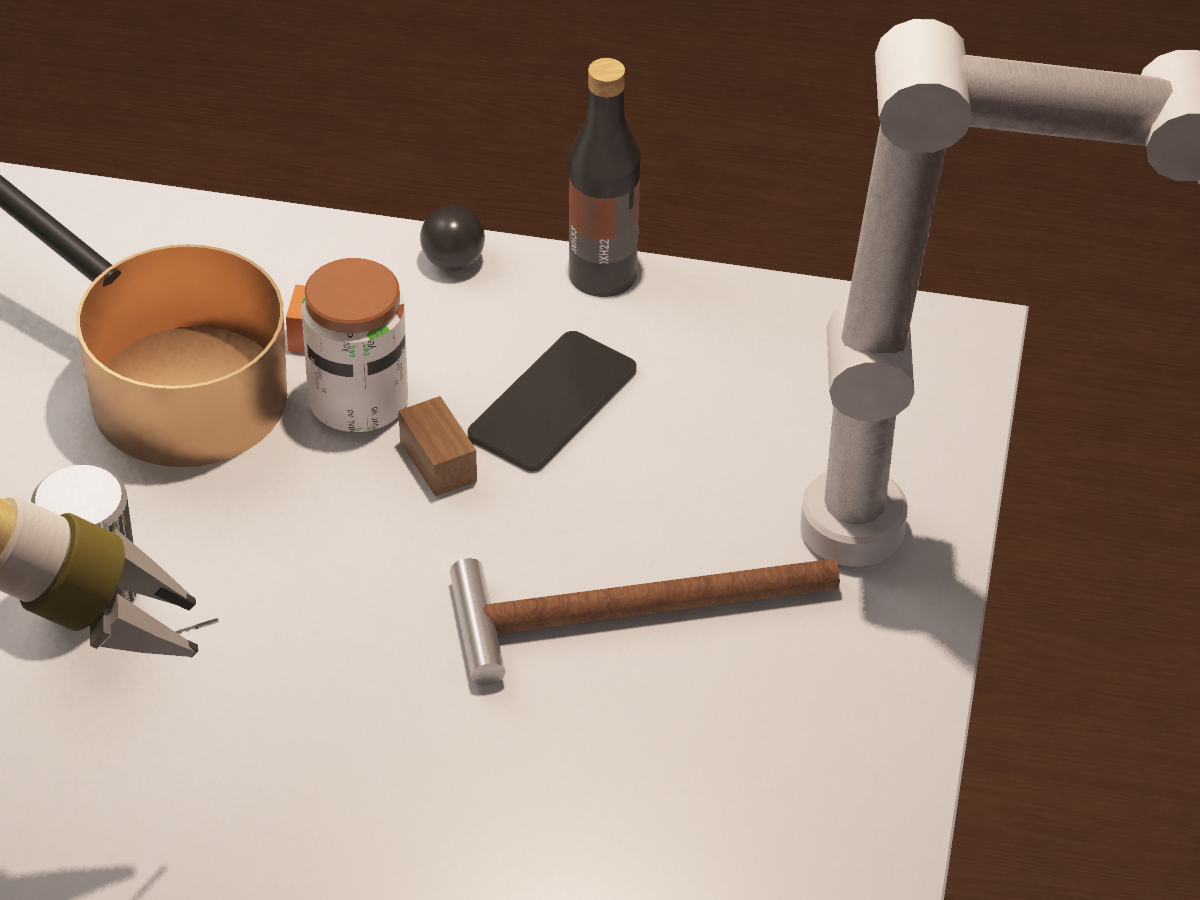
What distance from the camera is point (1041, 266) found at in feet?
13.86

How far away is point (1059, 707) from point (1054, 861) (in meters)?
0.22

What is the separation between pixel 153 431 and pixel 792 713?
1.888 ft

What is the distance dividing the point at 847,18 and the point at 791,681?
7.219 ft

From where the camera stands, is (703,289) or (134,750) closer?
(134,750)

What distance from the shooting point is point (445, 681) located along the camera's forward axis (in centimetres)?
252.1

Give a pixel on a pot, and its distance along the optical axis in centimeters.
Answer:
(173,344), 276.7 centimeters

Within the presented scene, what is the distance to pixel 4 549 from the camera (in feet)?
7.21

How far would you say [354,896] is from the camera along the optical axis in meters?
2.38

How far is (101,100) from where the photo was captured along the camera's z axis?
4.43 meters

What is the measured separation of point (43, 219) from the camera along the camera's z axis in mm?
2719

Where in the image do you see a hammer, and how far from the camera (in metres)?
[612,603], 2.548 metres

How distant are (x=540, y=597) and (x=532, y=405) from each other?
226mm

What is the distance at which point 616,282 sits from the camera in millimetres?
2810

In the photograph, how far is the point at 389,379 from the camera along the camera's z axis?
266.7cm

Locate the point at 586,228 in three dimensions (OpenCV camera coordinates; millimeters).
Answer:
(-12, -189, 2766)

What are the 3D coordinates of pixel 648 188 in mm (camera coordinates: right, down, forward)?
(65, -349, 4319)

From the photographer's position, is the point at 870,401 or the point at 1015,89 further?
the point at 870,401

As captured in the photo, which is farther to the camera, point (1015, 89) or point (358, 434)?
point (358, 434)
